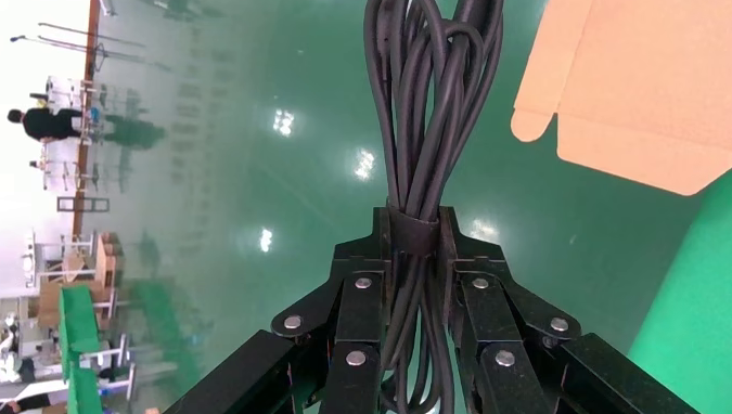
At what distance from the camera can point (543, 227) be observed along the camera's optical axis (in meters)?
0.524

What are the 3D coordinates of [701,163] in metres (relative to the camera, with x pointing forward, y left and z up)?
(0.397, -0.294, 0.039)

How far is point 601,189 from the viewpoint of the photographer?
47.3 cm

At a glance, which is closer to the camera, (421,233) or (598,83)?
(421,233)

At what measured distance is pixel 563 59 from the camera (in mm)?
497

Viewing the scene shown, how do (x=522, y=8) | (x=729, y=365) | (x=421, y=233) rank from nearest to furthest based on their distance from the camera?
(x=421, y=233), (x=729, y=365), (x=522, y=8)

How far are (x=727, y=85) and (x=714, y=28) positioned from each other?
51 mm

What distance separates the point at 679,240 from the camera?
0.417 meters

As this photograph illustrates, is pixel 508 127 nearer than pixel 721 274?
No

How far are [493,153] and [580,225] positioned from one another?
0.141 m

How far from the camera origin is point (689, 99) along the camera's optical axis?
0.404 metres

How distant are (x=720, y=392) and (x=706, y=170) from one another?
195mm

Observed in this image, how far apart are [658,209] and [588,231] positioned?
0.072 meters

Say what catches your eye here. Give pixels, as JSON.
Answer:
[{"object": "data cable", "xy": [428, 113]}]

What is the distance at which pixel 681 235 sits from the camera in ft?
1.361

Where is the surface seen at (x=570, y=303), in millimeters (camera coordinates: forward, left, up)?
(498, -222, -105)

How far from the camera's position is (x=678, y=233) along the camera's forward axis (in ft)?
1.368

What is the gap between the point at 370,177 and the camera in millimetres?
807
